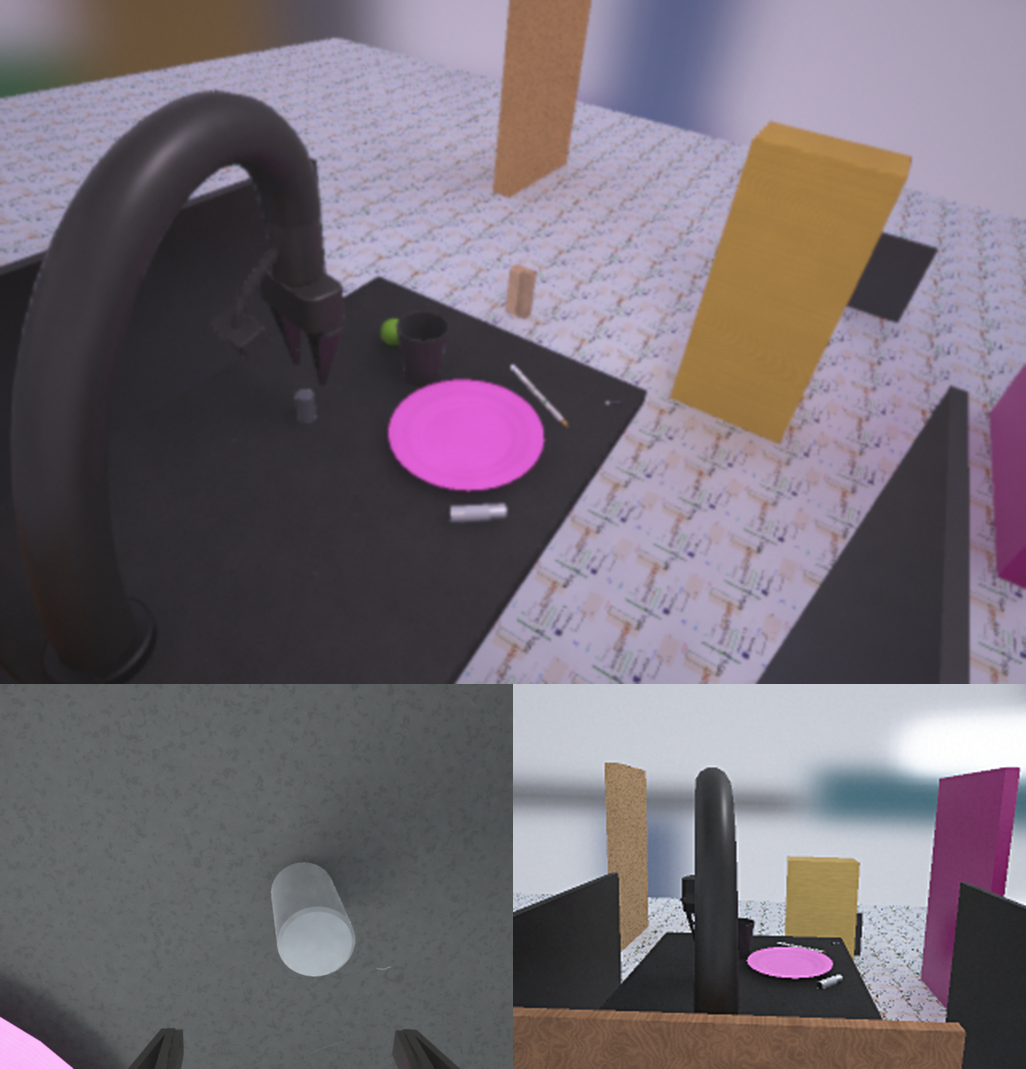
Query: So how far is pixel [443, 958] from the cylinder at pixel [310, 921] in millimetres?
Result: About 84 millimeters.
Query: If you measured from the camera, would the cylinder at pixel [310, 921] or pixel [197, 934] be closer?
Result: The cylinder at pixel [310, 921].
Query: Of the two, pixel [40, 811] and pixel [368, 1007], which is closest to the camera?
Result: Pixel [40, 811].
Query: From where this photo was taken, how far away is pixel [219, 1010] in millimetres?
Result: About 214 millimeters.
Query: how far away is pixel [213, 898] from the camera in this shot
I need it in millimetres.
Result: About 195 millimeters.
